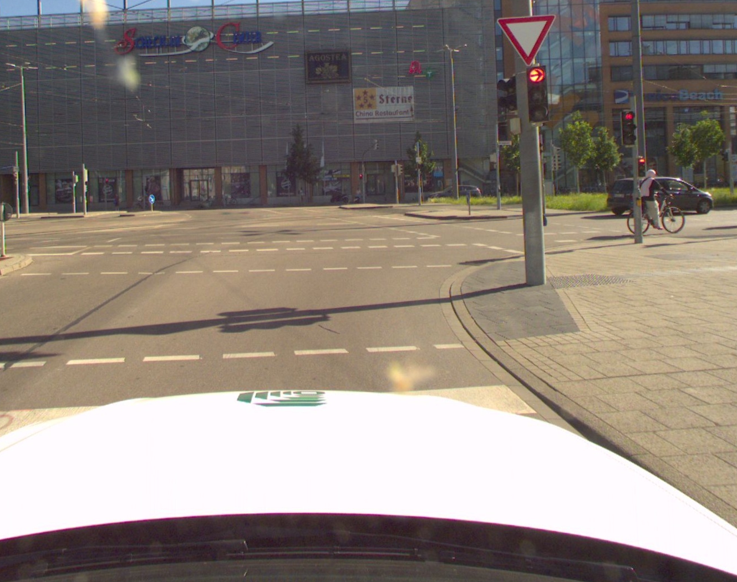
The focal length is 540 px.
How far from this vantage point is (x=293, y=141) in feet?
196

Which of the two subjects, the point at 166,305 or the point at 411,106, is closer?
the point at 166,305

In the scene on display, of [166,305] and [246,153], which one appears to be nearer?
[166,305]

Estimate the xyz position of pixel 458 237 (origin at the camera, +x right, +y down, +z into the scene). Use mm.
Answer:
(2393, -1543, 15878)

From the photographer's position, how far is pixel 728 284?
8182 mm

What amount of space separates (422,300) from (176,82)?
5933 centimetres

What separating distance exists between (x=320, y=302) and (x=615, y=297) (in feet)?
12.1

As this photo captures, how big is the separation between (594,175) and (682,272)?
67.3 m

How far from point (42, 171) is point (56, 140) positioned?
4.07 m

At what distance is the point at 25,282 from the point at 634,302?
8806mm

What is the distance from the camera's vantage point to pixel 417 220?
2237 cm

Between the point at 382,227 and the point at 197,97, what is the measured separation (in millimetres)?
47730

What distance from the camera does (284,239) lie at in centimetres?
1536

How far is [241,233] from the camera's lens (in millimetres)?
17061

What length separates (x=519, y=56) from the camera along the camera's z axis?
8.05 m

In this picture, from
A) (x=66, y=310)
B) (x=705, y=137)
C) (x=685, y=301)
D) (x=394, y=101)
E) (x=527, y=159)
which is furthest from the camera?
(x=394, y=101)

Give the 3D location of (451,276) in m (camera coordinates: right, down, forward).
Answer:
(1.34, -0.29, 9.76)

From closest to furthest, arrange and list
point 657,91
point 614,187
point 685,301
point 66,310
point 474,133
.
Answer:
point 66,310, point 685,301, point 614,187, point 474,133, point 657,91

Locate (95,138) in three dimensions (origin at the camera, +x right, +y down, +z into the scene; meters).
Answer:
(-32.30, -17.20, 57.18)

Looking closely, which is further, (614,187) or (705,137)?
(705,137)

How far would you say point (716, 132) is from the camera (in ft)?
155

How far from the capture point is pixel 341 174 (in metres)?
61.9

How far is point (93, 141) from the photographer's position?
5693cm
